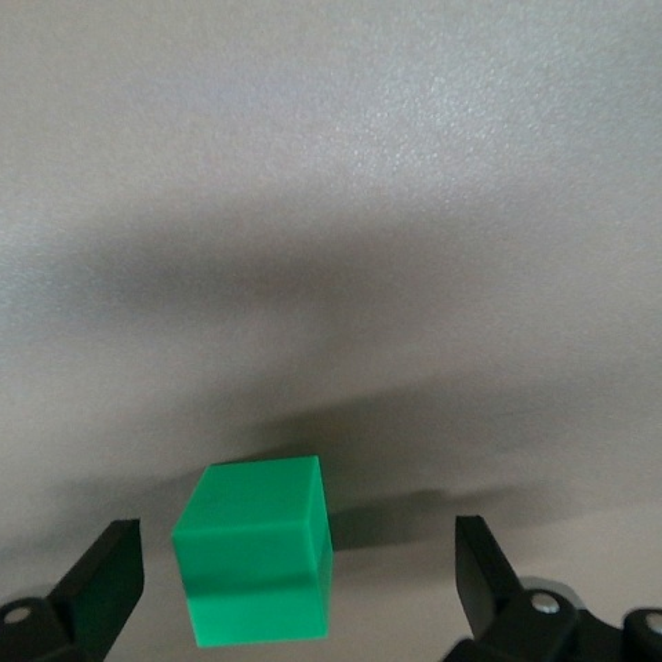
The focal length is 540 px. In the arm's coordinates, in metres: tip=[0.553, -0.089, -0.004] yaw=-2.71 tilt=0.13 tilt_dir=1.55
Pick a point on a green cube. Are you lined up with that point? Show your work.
Green cube: at (255, 566)
Where the gripper would land: (299, 527)
Error right in the image ≈ -0.007 m
Error up in the image ≈ 0.008 m (measured parallel to the ground, though from here the point appears below the landing spot)
Image right, in the arm's axes = (cos(yaw), sin(yaw)) = (cos(-2.71), sin(-2.71)) = (-0.908, -0.418)
Image up, in the arm's axes = (-sin(yaw), cos(yaw)) = (0.418, -0.908)
Move = error right × image right + error up × image up = -0.007 × (-0.908, -0.418) + 0.008 × (0.418, -0.908) = (0.010, -0.004) m
Goal = tip + move = (0.553, -0.089) + (0.010, -0.004) = (0.563, -0.093) m
Distance to move = √(0.010² + (-0.004)²) = 0.011 m
Lined up (within 0.02 m)? 0.011 < 0.02, so yes
